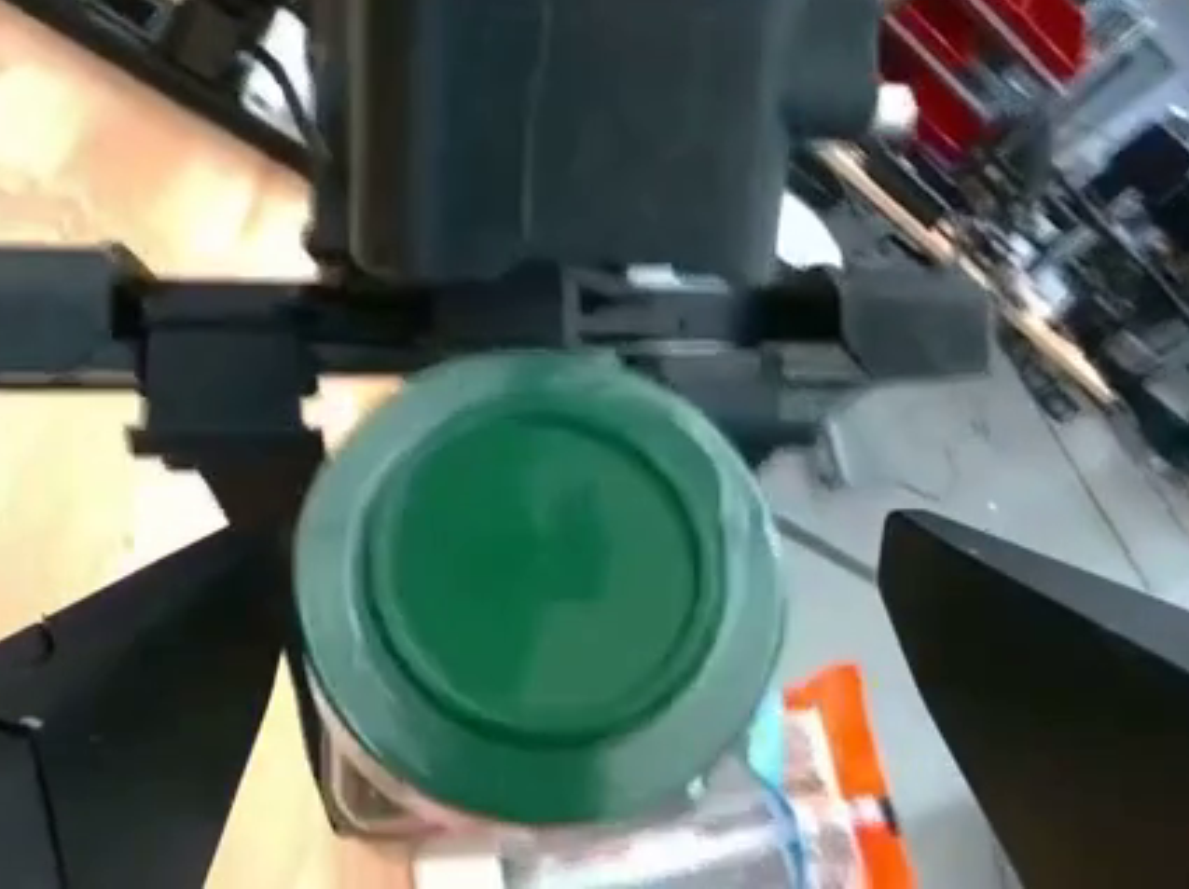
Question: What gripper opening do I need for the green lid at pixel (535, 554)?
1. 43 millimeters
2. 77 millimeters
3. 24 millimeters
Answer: 1

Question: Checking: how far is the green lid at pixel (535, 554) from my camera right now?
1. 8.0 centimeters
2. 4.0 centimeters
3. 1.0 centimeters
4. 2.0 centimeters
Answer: 1

